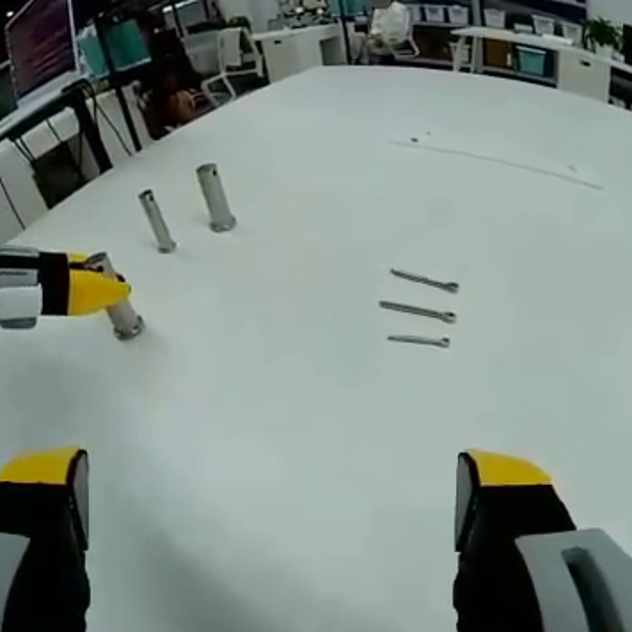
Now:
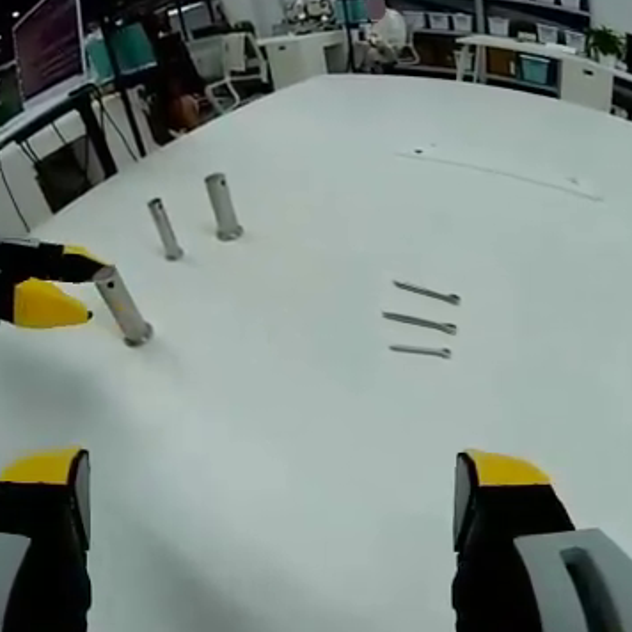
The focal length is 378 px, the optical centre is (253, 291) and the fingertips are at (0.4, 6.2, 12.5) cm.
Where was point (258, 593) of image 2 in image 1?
[252, 590]
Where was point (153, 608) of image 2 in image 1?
[146, 605]
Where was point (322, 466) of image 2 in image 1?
[317, 460]
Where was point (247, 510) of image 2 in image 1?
[242, 505]
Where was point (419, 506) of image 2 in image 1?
[419, 500]
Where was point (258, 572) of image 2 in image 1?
[253, 568]
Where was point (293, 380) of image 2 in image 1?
[287, 372]
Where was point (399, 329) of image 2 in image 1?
[396, 318]
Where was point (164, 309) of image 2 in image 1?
[157, 302]
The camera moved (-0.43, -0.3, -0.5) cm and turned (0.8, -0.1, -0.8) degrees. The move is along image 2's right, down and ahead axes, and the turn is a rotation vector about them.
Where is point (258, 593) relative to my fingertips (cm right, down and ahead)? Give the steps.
Match in image 1: (252, 590)
Lens distortion: too large to triangulate
Depth by eye ~ 13.5 cm
Right of the camera ~ 0.2 cm
Down from the camera ~ 14.2 cm
From the fingertips = (right, down, depth) - fingertips = (0.2, 14.2, 13.5) - (0.4, 6.2, 12.5) = (-0.2, 8.0, 1.0) cm
Between the fingers? no
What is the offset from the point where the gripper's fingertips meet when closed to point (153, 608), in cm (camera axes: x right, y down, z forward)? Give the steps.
Match in image 1: (146, 605)
Lens distortion: too large to triangulate
Depth by eye ~ 13.4 cm
Right of the camera ~ -5.0 cm
Down from the camera ~ 15.8 cm
From the fingertips = (right, down, depth) - fingertips = (-5.0, 15.8, 13.4) - (0.4, 6.2, 12.5) = (-5.4, 9.6, 0.9) cm
Between the fingers? no
